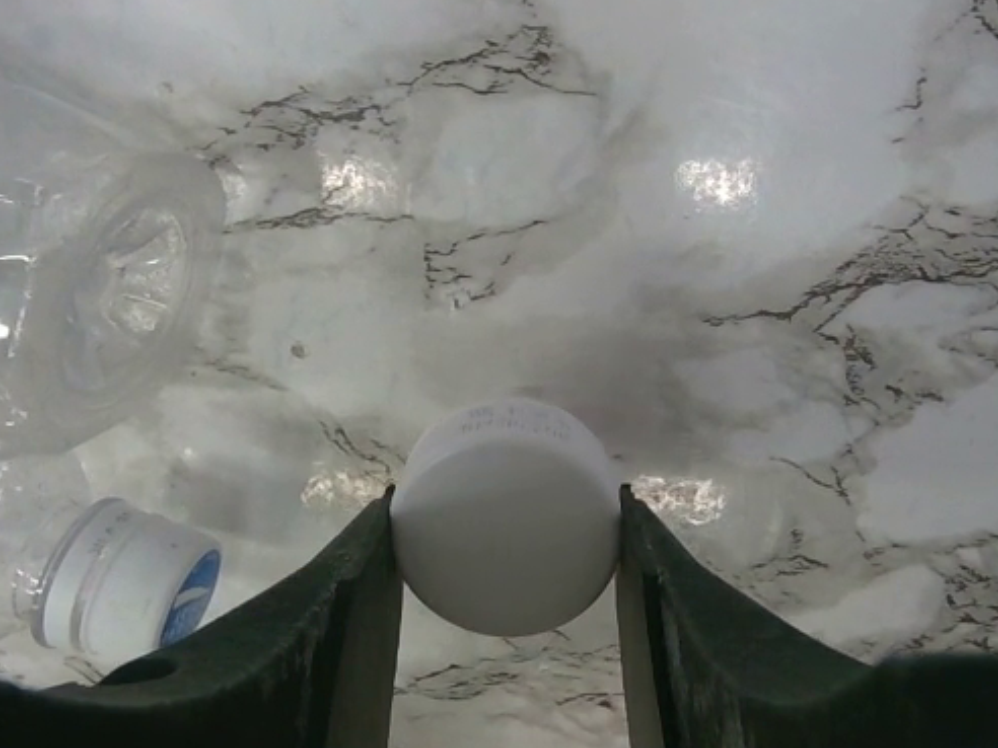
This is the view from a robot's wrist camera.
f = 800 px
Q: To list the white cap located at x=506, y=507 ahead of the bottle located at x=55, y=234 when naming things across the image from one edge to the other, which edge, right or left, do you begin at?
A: Right
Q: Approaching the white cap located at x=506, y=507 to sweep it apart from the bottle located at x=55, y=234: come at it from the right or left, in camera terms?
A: Left
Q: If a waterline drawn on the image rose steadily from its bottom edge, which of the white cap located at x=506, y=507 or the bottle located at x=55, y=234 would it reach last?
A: The bottle
